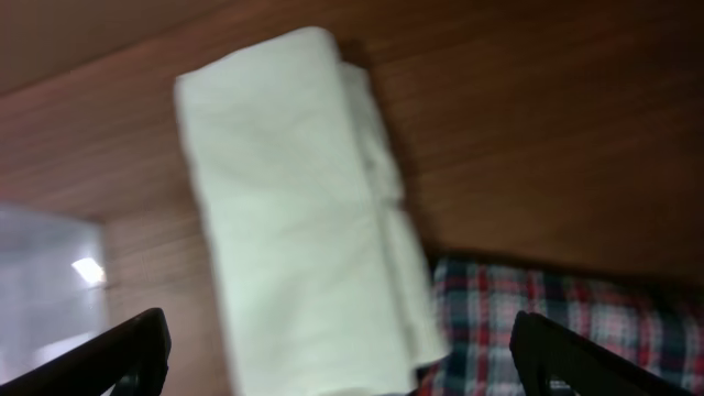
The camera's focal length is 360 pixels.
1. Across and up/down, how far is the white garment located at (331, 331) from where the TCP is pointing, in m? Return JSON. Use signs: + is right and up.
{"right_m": -0.01, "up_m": -0.15}
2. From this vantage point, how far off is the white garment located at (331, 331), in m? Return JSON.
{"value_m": 0.29}
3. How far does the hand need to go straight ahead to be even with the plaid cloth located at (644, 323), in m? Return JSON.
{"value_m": 0.13}
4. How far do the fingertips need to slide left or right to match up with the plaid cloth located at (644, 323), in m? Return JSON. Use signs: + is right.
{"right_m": 0.22}
